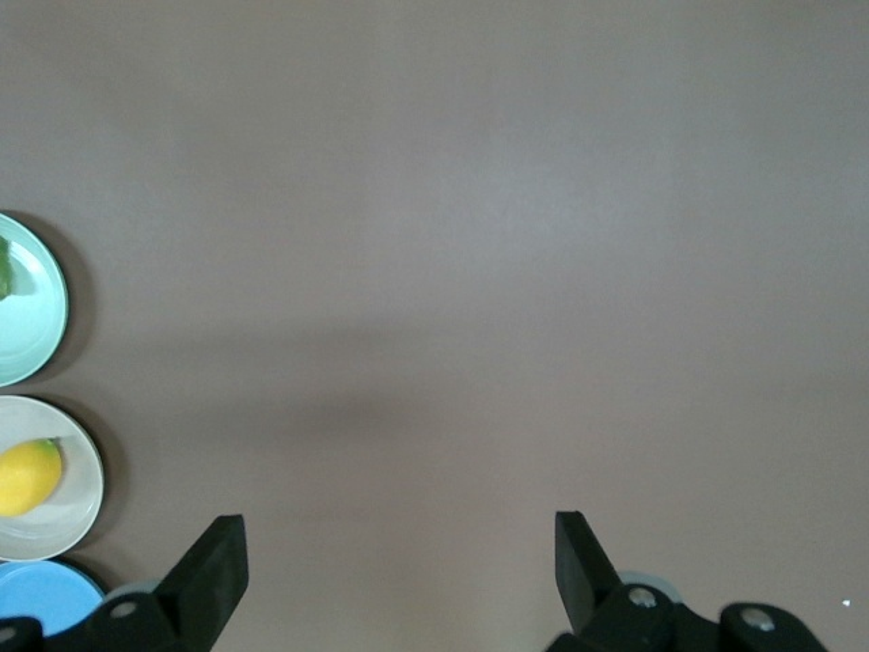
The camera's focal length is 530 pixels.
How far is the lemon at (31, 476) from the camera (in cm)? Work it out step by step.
Actual size ≈ 7.4 cm
Edge pixels: (31, 440), (31, 510)
Size in the image = 510 - 440 = 70 px
Distance = focal length × actual size / size in the image = 530 × 7.4 / 70 = 56.0 cm
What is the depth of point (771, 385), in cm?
59.9
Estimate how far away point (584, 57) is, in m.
0.544
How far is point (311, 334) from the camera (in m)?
0.590
